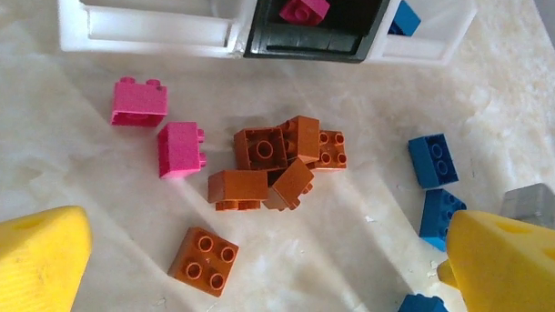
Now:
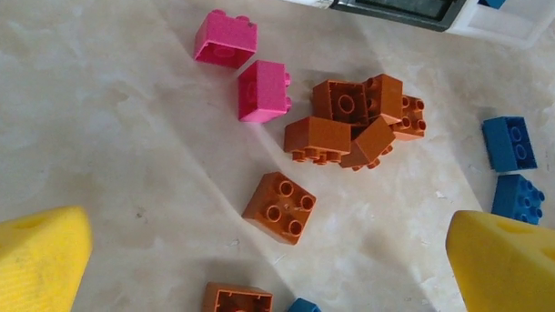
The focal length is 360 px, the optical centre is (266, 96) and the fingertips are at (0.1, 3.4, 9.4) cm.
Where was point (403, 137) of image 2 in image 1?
[326, 171]
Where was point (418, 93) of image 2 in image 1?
[343, 123]
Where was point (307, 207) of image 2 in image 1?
[229, 259]
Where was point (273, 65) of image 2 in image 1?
[184, 124]
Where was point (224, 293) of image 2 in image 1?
out of view
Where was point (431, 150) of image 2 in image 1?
[358, 177]
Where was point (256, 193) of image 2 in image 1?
[180, 249]
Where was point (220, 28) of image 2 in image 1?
[129, 97]
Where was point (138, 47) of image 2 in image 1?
[50, 120]
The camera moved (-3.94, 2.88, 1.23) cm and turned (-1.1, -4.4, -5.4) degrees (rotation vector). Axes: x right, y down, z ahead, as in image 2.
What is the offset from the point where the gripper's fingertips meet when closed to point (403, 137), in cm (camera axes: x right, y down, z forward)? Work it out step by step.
Same point in image 1: (326, 171)
Lens distortion: small
Without the rotation = (326, 171) rotated by (1.1, 4.4, 5.4) degrees = (347, 172)
Disparity in x = 347 - 403 = -56 px
Pixels from centre = 347 - 266 = 81 px
Depth = (focal length * move right - pixels from centre * move ahead) / disparity = (360 * (-3.94) - 81 * 1.23) / (-56) = (-1418.4 - 99.63) / (-56) = -1518.03 / (-56) = 27.1 cm
Right of the camera = (x - centre x) * depth / focal length = (403 - 266) * 27.1 / 360 = 10.3 cm
Down from the camera = (y - centre y) * depth / focal length = (137 - 96) * 27.1 / 360 = 3.1 cm
From the fingertips = (right, down, depth) - fingertips = (10.3, 3.1, 27.1) - (0.1, 3.4, 9.4) = (10.2, -0.3, 17.7) cm
Between the fingers? no
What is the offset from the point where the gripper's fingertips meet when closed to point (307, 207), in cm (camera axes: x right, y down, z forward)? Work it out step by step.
Same point in image 1: (229, 259)
Lens distortion: small
Without the rotation = (229, 259) rotated by (1.1, 4.4, 5.4) degrees = (242, 247)
Disparity in x = 242 - 307 = -65 px
Pixels from centre = 242 - 266 = -24 px
Depth = (focal length * move right - pixels from centre * move ahead) / disparity = (360 * (-3.94) - (-24) * 1.23) / (-65) = (-1418.4 - (-29.52)) / (-65) = -1388.88 / (-65) = 21.4 cm
Right of the camera = (x - centre x) * depth / focal length = (307 - 266) * 21.4 / 360 = 2.4 cm
Down from the camera = (y - centre y) * depth / focal length = (207 - 96) * 21.4 / 360 = 6.6 cm
From the fingertips = (right, down, depth) - fingertips = (2.4, 6.6, 21.4) - (0.1, 3.4, 9.4) = (2.3, 3.2, 12.0) cm
Between the fingers? no
